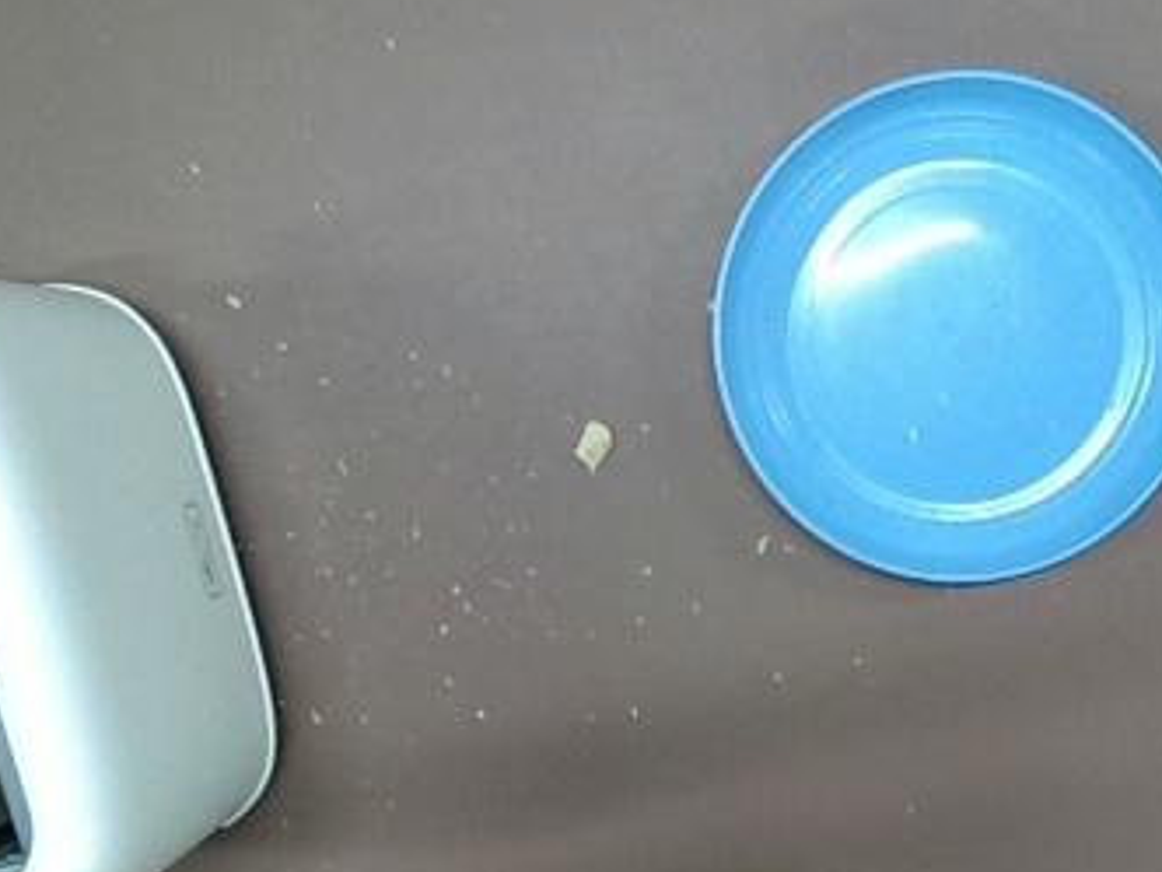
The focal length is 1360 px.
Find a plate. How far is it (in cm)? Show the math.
Pixel: (964, 316)
Edges: (964, 71), (964, 579)
Size in pixels = 579 - 71 = 508 px
Actual size: about 19.9 cm
Depth = focal length * actual size / size in pixels = 1360 * 19.9 / 508 = 53.3 cm
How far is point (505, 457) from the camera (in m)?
0.56
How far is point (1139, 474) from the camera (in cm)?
54.7
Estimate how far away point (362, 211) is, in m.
0.55
